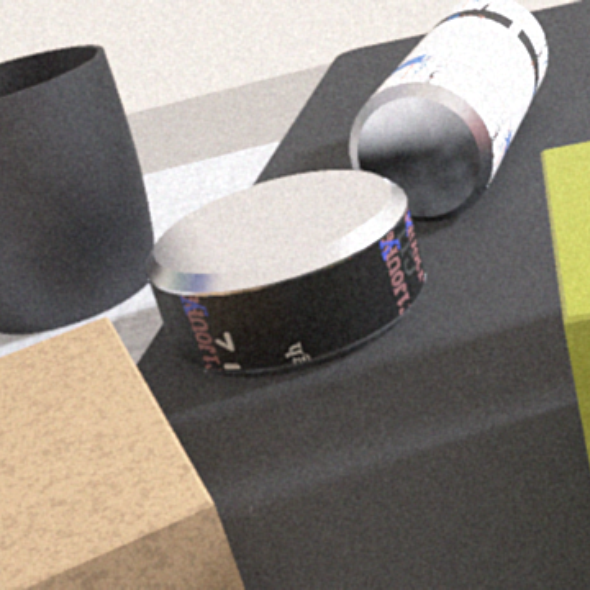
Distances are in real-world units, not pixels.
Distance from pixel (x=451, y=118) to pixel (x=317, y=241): 0.09 meters
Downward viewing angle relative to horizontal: 23 degrees
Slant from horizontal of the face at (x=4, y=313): 78 degrees
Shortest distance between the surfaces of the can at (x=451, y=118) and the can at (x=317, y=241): 0.02 meters
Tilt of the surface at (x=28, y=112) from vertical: 0 degrees
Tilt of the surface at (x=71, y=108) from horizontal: 90 degrees
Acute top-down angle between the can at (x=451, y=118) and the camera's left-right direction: 69 degrees
